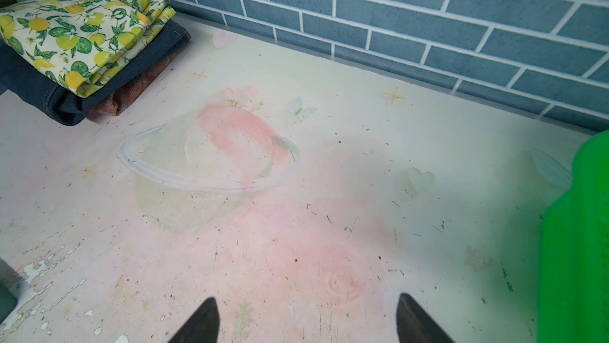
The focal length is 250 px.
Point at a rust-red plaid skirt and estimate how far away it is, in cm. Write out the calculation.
Position in the image: (129, 93)
Edges: (96, 119), (184, 47)
Apparent size = sqrt((184 - 96)**2 + (119 - 47)**2) = 114 px
Physical size ~ 19.0 cm
Depth = focal length * physical size / apparent size = 250 * 19.0 / 114 = 41.7 cm
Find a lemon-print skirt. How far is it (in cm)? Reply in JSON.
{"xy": [72, 24], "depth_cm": 33.7}
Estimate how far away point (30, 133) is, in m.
0.402
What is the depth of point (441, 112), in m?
0.365
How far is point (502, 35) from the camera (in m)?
0.317
